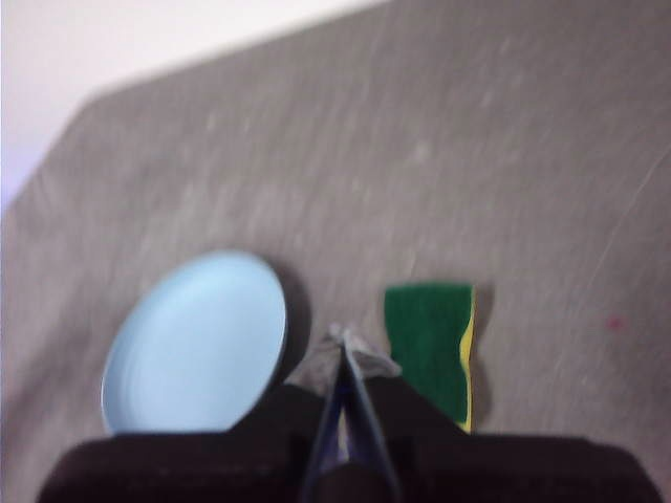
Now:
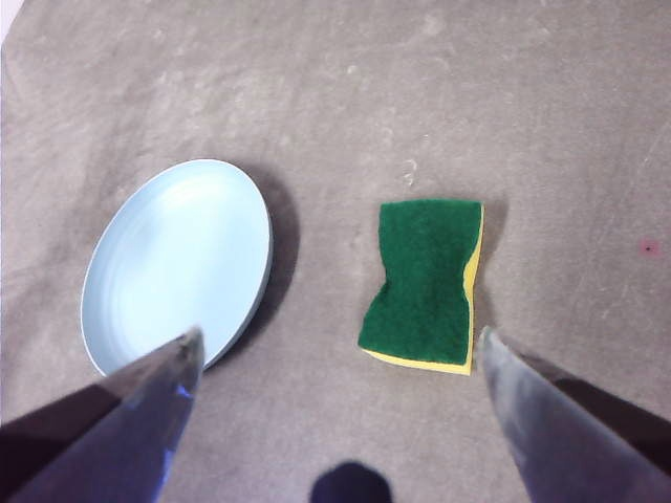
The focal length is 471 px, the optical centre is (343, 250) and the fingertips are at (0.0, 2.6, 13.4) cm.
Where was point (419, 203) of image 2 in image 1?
[419, 288]
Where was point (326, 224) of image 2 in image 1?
[336, 308]
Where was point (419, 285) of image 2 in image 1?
[422, 356]
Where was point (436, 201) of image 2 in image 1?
[433, 287]
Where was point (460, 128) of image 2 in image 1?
[450, 229]
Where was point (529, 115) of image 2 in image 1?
[506, 219]
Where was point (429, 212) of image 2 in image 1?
[427, 295]
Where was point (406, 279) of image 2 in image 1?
[409, 352]
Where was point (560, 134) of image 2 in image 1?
[533, 234]
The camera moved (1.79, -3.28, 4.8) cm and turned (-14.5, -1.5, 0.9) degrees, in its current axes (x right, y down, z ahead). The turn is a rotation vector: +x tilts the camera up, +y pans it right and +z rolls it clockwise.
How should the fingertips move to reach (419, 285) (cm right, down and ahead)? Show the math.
Same point in image 1: (422, 356)
Lens distortion: small
With the camera's turn undone = (422, 356) rotated by (14.5, 1.5, -0.9) degrees = (433, 234)
Parallax in y = 234 - 285 = -51 px
Pixels from centre = 234 - 250 = -16 px
Depth = (focal length × move down - pixels from centre × move ahead) / parallax = (471 × (-3.28) - (-16) × 4.8) / (-51) = (-1544.88 - (-76.8)) / (-51) = -1468.08 / (-51) = 28.8 cm
Right of the camera = (x - centre x) × depth / focal length = (419 - 343) × 28.8 / 471 = 4.6 cm
Down from the camera = (y - centre y) × depth / focal length = (285 - 250) × 28.8 / 471 = 2.1 cm
From the fingertips = (right, down, depth) - fingertips = (4.6, 2.1, 28.8) - (0.0, 2.6, 13.4) = (4.6, -0.5, 15.4) cm
If I closed now, would that point be between the fingertips? no
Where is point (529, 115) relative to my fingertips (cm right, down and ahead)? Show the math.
Same point in image 1: (506, 219)
Lens distortion: small
With the camera's turn undone = (506, 219) rotated by (14.5, 1.5, -0.9) degrees = (527, 91)
Parallax in y = 91 - 115 = -24 px
Pixels from centre = 91 - 250 = -159 px
Depth = (focal length × move down - pixels from centre × move ahead) / parallax = (471 × (-3.28) - (-159) × 4.8) / (-24) = (-1544.88 - (-763.2)) / (-24) = -781.68 / (-24) = 32.6 cm
Right of the camera = (x - centre x) × depth / focal length = (529 - 343) × 32.6 / 471 = 12.9 cm
Down from the camera = (y - centre y) × depth / focal length = (115 - 250) × 32.6 / 471 = -9.3 cm
From the fingertips = (right, down, depth) - fingertips = (12.9, -9.3, 32.6) - (0.0, 2.6, 13.4) = (12.9, -11.9, 19.2) cm
If I closed now, would that point be between the fingertips? no
